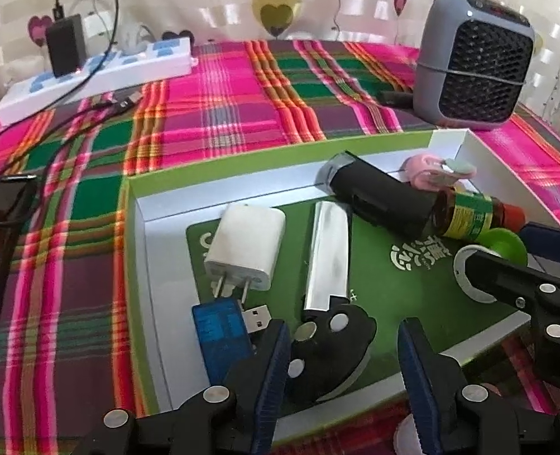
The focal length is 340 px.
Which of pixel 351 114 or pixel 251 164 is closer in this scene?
pixel 251 164

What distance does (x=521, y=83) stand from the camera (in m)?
0.25

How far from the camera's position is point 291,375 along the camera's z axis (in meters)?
0.13

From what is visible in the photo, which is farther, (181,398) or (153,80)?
(153,80)

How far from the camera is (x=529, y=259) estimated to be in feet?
0.60

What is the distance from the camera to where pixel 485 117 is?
0.27 metres

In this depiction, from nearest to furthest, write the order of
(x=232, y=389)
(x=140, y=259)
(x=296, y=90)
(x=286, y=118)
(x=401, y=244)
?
(x=232, y=389) < (x=140, y=259) < (x=401, y=244) < (x=286, y=118) < (x=296, y=90)

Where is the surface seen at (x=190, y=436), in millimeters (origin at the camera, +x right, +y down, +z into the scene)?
(-22, 45, 64)

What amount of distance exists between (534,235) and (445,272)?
5.6 cm

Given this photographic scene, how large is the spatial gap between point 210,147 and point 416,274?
0.17 metres

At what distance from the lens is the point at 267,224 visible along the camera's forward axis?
0.17m

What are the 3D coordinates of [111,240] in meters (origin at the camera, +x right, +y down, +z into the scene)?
(-0.102, 0.007, 0.190)

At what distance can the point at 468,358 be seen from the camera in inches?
5.43

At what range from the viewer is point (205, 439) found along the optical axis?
0.06 metres

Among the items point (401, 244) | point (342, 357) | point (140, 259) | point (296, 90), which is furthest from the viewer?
point (296, 90)

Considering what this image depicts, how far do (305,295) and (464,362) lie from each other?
8.4 centimetres

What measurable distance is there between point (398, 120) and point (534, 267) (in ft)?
0.58

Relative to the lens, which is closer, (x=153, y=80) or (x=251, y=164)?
(x=251, y=164)

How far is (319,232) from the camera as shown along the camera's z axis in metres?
0.18

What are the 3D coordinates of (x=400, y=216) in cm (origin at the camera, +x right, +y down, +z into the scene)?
(6.6, -0.6, 18.1)

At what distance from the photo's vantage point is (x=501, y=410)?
0.06 meters

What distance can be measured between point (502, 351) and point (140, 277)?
189 millimetres

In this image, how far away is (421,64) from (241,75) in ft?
0.62
